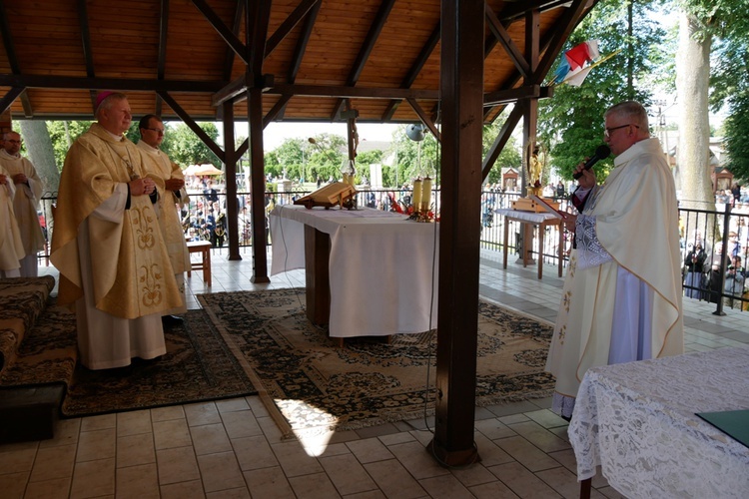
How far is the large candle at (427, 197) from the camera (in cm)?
493.0
